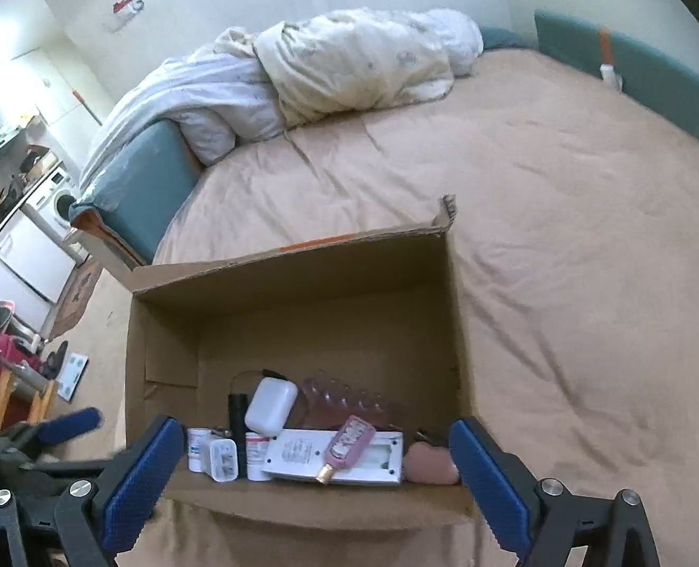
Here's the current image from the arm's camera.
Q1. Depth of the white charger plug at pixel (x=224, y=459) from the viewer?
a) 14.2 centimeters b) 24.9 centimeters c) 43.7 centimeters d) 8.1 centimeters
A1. b) 24.9 centimeters

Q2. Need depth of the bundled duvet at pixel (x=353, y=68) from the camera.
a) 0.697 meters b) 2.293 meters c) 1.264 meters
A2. a) 0.697 meters

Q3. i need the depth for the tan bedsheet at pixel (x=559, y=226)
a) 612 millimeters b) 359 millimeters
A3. b) 359 millimeters

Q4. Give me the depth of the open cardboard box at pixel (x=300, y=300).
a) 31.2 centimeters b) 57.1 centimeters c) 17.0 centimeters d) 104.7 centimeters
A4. a) 31.2 centimeters

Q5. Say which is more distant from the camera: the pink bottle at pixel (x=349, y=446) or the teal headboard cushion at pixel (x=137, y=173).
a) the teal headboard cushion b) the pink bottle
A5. a) the teal headboard cushion

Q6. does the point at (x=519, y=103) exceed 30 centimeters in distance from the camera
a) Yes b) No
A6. a) Yes

